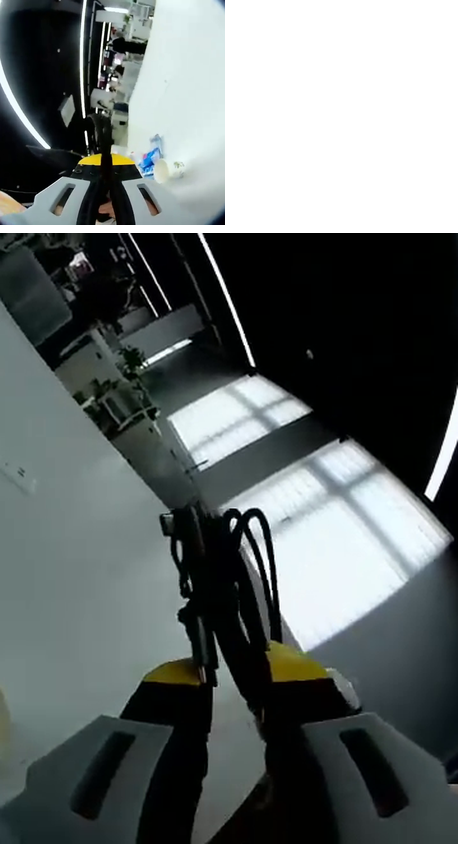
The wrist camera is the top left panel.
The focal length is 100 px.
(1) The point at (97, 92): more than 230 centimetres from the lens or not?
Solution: yes
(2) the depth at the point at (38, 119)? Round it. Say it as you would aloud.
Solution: two hundred eighteen centimetres
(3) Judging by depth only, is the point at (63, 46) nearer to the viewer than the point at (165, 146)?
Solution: no
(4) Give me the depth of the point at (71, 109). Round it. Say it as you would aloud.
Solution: three hundred sixty-two centimetres
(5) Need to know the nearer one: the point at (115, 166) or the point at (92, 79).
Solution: the point at (115, 166)
